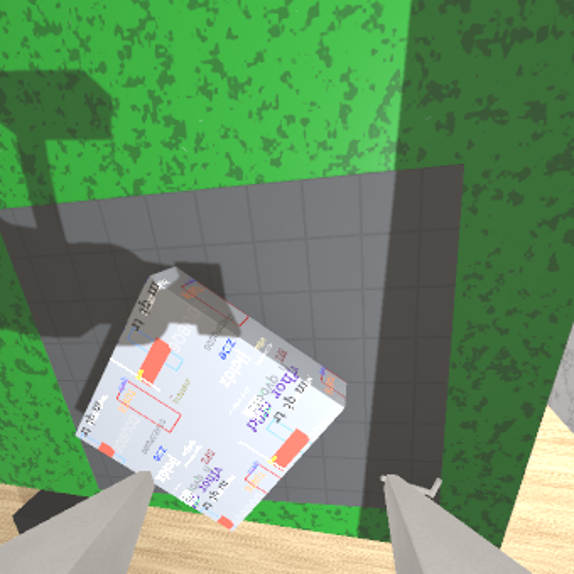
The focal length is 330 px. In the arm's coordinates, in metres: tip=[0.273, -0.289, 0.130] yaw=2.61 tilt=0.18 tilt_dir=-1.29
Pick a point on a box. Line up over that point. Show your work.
Box: pixel (208, 399)
Going straight down, the gripper lands at: (324, 309)
Gap right in the picture ≈ -0.092 m
Gap up in the picture ≈ -0.071 m
Picture right, in the arm's axes = (cos(yaw), sin(yaw)) = (cos(2.61), sin(2.61)) = (-0.862, 0.507)
Picture up, in the arm's axes = (-sin(yaw), cos(yaw)) = (-0.507, -0.862)
Move = gap right · picture right + gap up · picture up = -0.092 · (-0.862, 0.507) + (-0.071) · (-0.507, -0.862) = (0.115, 0.015) m
New position = tip + move = (0.273, -0.289) + (0.115, 0.015) = (0.388, -0.274) m
Length of the move = √(0.115² + 0.015²) = 0.116 m
Lined up before moving (within 0.02 m)? 0.116 ≥ 0.02, so no
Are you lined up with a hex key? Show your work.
Hex key: pixel (424, 490)
Going straight down, the gripper lands at: (324, 309)
Gap right in the picture ≈ 0.102 m
Gap up in the picture ≈ -0.180 m
Picture right, in the arm's axes = (cos(yaw), sin(yaw)) = (cos(2.61), sin(2.61)) = (-0.862, 0.507)
Picture up, in the arm's axes = (-sin(yaw), cos(yaw)) = (-0.507, -0.862)
Move = gap right · picture right + gap up · picture up = 0.102 · (-0.862, 0.507) + (-0.180) · (-0.507, -0.862) = (0.003, 0.207) m
New position = tip + move = (0.273, -0.289) + (0.003, 0.207) = (0.276, -0.082) m
Length of the move = √(0.003² + 0.207²) = 0.207 m
Lined up (within 0.02 m)? 0.207 ≥ 0.02, so no
